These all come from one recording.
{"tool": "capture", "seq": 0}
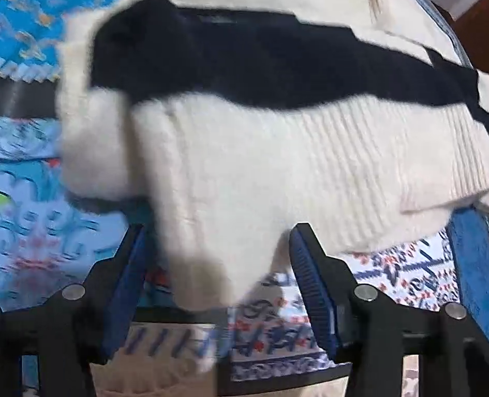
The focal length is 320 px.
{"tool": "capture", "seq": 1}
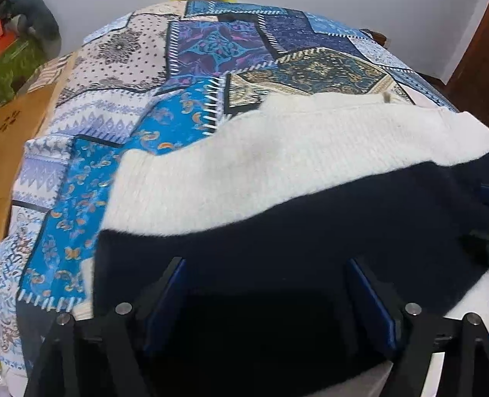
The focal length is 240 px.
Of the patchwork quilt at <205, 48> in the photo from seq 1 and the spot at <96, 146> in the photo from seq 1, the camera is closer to the spot at <96, 146> in the photo from seq 1.
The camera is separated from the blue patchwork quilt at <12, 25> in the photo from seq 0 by 17.4 centimeters.
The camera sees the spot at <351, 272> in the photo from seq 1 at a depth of 9.9 centimeters.
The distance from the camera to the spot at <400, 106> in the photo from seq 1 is 17.9 centimeters.
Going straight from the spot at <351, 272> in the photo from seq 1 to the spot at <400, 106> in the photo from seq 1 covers 17.9 centimeters.
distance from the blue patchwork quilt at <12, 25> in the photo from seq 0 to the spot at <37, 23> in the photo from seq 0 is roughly 3.5 centimeters
